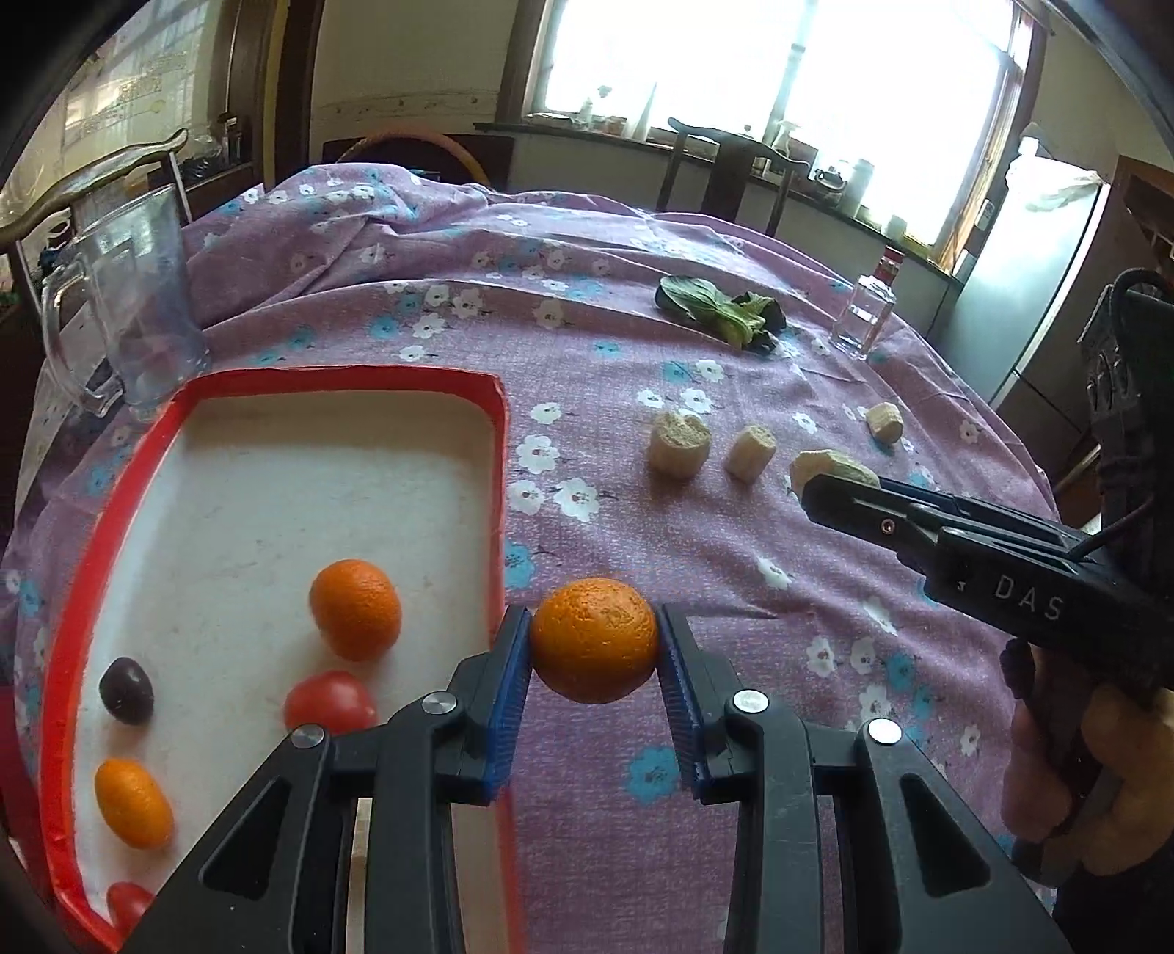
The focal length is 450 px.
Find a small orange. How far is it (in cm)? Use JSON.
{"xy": [593, 634], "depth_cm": 10.3}
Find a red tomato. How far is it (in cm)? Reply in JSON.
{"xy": [332, 700], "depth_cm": 11.4}
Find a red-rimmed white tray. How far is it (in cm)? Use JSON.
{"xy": [266, 475], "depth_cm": 18.7}
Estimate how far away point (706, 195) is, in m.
1.17
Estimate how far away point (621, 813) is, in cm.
13.3
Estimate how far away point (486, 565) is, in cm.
18.5
